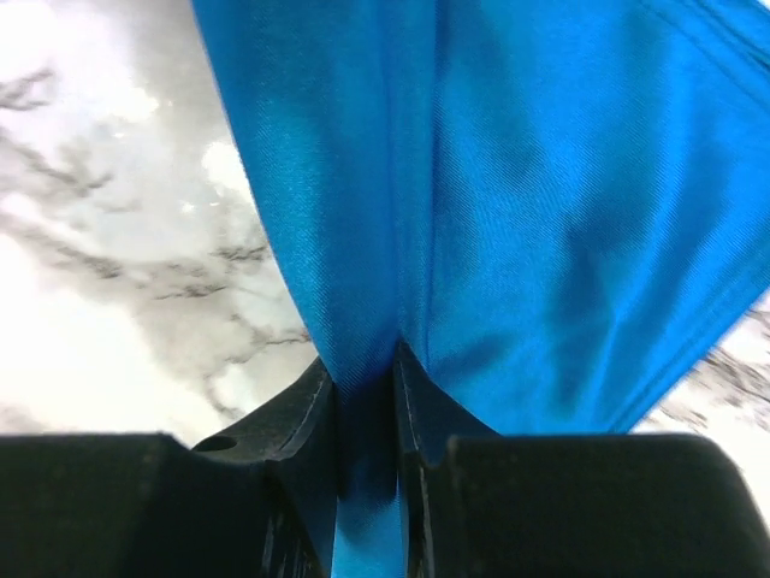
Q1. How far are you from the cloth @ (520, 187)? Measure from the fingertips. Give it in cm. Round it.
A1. About 7 cm

